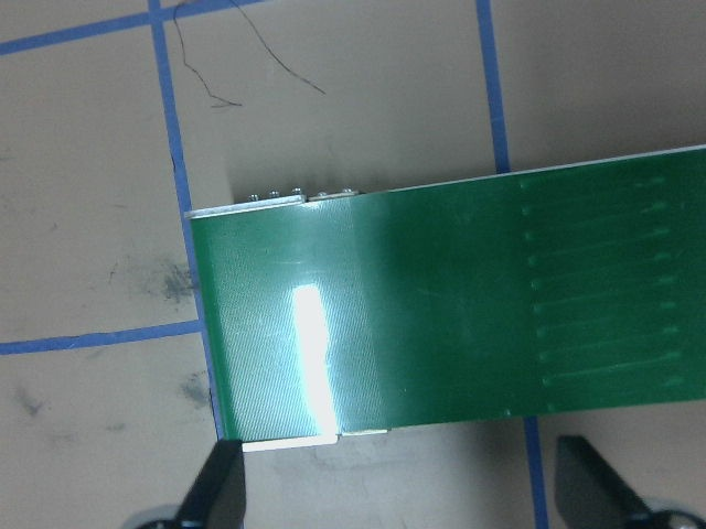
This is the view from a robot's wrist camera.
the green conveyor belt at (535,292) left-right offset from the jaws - Right: 10 centimeters
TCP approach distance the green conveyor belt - 15 centimeters
